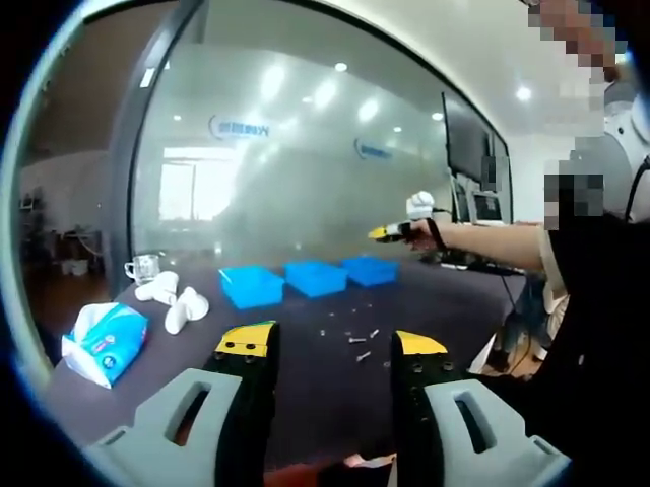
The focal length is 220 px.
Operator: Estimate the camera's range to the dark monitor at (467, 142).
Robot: Maybe 846 mm.
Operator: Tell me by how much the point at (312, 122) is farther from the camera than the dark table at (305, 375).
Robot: About 609 mm.
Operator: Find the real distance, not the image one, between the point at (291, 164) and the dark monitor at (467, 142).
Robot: roughly 861 mm
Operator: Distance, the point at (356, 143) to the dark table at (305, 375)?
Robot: Best guess: 969 mm.
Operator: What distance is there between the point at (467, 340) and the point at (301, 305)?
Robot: Best guess: 341 mm.
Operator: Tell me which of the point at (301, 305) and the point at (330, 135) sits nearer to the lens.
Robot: The closer one is the point at (301, 305).
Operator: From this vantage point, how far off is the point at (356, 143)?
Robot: It's roughly 956 mm from the lens.
